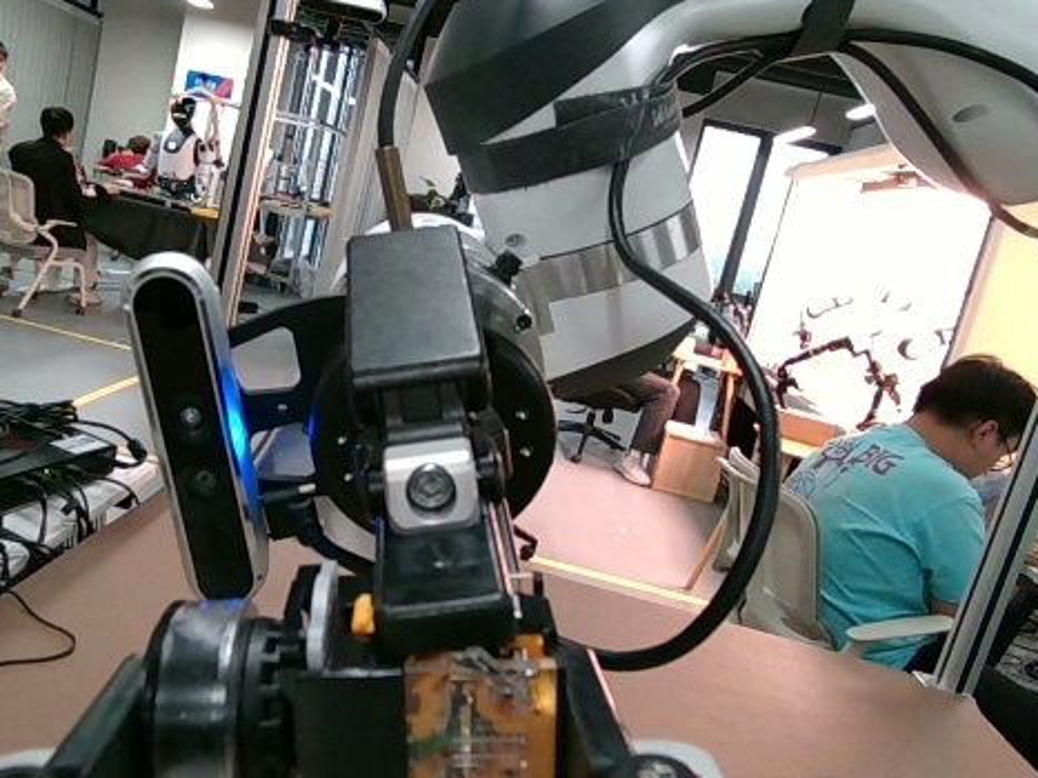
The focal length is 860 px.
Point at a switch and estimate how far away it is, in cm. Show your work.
Location: (474, 745)
Opposite edges: (410, 751), (554, 751)
Apparent size = 554 - 410 = 144 px
True size: about 2.2 cm
Depth = focal length * true size / apparent size = 860 * 2.2 / 144 = 13.1 cm
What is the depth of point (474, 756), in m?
0.133
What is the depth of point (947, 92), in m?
0.369
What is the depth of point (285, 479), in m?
0.251
